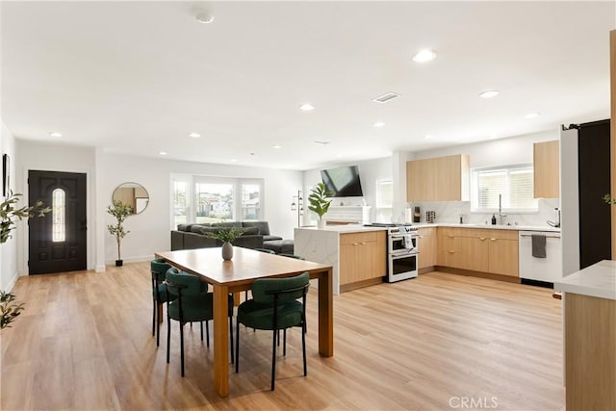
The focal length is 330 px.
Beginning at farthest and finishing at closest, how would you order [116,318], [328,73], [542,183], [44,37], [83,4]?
[542,183] > [116,318] > [328,73] > [44,37] > [83,4]

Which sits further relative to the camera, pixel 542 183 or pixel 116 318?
pixel 542 183

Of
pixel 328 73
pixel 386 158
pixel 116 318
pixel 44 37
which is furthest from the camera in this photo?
pixel 386 158

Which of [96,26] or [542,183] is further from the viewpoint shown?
[542,183]

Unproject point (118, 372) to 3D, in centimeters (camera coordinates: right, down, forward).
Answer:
(-145, 128, 256)

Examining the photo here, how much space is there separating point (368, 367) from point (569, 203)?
2.23 meters

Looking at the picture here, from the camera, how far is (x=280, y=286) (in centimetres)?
231

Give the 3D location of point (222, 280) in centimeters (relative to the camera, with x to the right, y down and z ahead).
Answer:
(-59, 52, 232)

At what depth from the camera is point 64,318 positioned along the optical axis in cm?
384

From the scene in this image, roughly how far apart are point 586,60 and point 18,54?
457 cm

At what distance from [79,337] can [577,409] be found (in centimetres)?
386

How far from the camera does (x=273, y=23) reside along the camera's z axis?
217 cm

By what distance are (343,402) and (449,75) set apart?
283 centimetres

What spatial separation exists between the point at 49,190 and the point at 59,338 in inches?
164

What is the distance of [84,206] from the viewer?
259 inches

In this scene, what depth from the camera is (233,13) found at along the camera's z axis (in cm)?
206

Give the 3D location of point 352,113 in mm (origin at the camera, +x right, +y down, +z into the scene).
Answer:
(577, -1191, 4305)

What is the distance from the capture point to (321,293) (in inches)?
113

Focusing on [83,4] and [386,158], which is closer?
[83,4]

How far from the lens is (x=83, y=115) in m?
4.31

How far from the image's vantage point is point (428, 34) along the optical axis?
233 centimetres

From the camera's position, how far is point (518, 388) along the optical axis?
2.29 metres

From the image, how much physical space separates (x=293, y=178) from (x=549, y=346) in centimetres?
839
